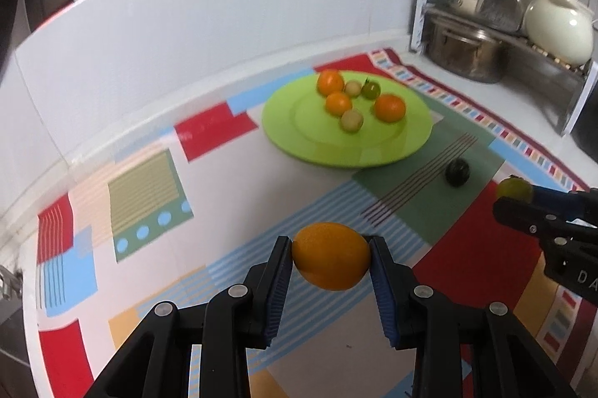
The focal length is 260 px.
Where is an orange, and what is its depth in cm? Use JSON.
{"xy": [329, 253], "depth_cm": 10.3}
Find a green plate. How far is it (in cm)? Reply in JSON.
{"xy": [297, 122], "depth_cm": 32.0}
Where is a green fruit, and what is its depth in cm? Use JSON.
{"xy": [371, 90], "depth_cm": 34.8}
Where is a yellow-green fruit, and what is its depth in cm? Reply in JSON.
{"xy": [517, 188], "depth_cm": 14.2}
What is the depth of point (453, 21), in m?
0.39
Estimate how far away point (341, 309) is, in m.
0.17
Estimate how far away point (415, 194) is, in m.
0.25
